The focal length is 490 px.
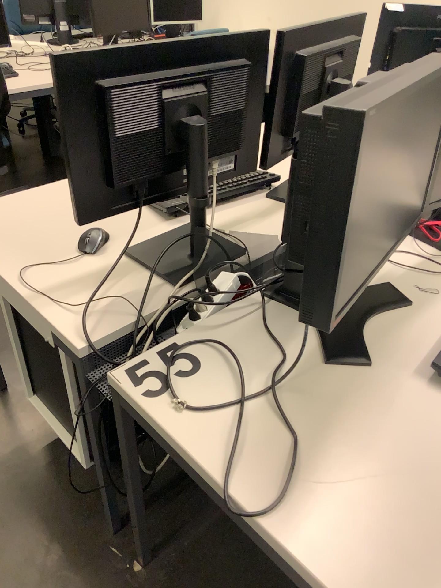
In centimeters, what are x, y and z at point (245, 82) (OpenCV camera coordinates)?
(6, -50, 120)

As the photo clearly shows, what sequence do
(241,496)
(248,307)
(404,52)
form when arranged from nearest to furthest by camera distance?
(241,496) < (248,307) < (404,52)

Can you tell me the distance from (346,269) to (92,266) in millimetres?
632

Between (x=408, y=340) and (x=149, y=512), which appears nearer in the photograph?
(x=408, y=340)

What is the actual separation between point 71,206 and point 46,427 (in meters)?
0.92

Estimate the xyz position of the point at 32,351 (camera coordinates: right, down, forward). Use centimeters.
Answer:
(-55, 19, 143)

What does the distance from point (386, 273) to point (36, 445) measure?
49.3 inches

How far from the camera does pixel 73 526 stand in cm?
144

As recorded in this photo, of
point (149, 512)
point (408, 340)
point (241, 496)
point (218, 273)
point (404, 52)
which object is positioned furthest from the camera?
point (404, 52)

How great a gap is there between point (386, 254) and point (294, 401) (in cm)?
60

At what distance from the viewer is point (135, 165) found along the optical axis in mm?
1097

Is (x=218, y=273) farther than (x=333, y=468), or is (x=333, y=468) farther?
(x=218, y=273)

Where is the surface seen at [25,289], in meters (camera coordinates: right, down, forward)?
(-0.47, 0.00, 1.18)

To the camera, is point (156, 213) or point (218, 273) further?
point (156, 213)

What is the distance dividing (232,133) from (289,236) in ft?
1.74

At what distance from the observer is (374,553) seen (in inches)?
26.5

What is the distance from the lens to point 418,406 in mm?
899

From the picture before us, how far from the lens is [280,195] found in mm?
1629

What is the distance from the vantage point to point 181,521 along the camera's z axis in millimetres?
1458

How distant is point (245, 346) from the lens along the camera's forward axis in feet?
3.34

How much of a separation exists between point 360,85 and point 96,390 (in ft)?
2.56

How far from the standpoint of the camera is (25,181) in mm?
3291

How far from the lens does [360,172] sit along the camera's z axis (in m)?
1.54
